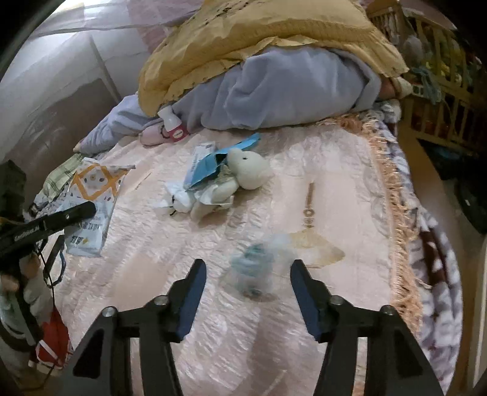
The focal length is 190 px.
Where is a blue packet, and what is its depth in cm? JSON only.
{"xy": [210, 164], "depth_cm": 22.0}
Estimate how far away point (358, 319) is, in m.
0.062
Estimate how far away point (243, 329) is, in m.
0.131
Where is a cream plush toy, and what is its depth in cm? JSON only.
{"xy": [247, 171], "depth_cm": 21.5}
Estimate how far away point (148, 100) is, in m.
0.421
